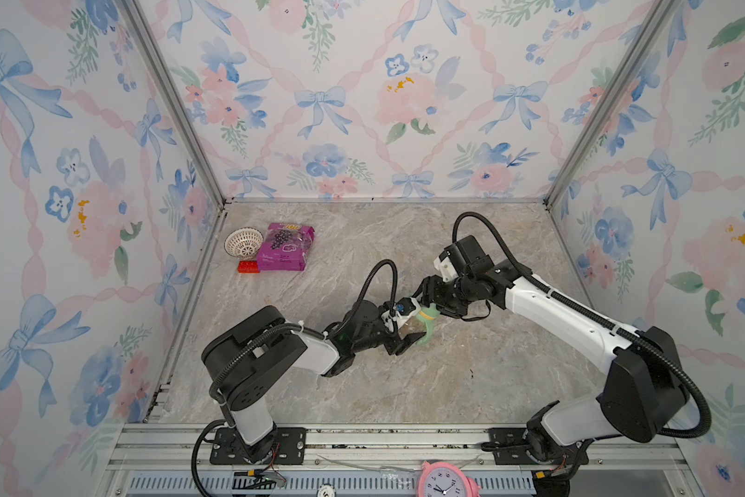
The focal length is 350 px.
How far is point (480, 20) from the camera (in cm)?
83.6
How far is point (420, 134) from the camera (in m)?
1.076
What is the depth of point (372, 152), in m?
1.125
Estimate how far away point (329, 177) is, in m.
1.198
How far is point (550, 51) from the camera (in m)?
0.885
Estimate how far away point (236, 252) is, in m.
1.068
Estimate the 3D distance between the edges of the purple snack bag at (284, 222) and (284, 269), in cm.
15.5
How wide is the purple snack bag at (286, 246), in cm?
14.4
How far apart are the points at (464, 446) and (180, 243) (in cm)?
93.3
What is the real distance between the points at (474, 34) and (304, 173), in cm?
65.1
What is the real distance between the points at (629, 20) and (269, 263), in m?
1.105
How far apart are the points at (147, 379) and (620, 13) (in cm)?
145.0
